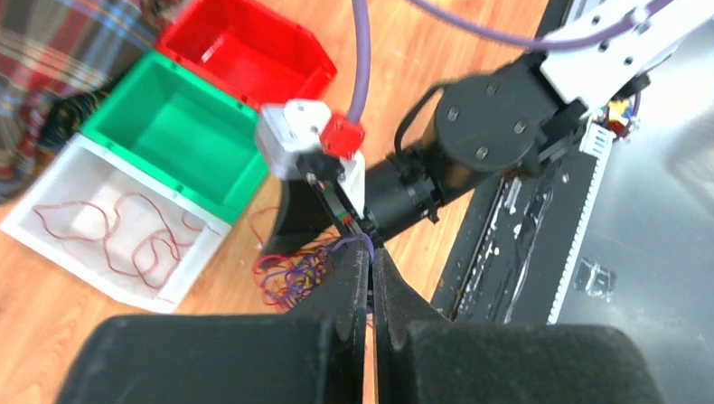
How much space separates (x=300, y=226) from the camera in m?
0.331

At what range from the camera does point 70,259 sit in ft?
1.308

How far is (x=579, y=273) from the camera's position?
0.519 meters

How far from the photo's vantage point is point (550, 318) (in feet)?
1.652

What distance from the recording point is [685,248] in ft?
1.770

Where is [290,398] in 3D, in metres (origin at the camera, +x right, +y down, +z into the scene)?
(-0.005, 0.015, 0.031)

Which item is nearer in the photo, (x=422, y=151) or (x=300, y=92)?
(x=422, y=151)

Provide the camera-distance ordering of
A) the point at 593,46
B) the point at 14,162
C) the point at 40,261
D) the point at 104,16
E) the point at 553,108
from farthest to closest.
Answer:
1. the point at 40,261
2. the point at 14,162
3. the point at 104,16
4. the point at 593,46
5. the point at 553,108

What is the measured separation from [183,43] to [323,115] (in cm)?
34.7

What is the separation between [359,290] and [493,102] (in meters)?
0.162

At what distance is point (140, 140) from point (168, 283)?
0.634ft

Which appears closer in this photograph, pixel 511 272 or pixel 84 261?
pixel 84 261

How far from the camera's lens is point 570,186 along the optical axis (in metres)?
0.542

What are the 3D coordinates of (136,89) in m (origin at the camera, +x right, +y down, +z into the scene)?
(-0.250, -0.129, 0.451)

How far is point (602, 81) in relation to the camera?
24.6 centimetres

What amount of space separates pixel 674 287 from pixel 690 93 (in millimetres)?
314

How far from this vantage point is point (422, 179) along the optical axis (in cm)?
27.7

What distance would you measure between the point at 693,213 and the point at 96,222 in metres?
0.818

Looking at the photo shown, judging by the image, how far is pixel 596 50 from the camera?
0.803 ft

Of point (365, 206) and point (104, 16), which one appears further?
point (104, 16)

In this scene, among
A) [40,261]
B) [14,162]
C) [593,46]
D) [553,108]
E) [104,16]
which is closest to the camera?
[553,108]

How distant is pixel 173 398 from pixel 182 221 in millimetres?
502

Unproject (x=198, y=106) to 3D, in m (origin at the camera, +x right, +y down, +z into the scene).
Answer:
(-0.208, -0.126, 0.519)
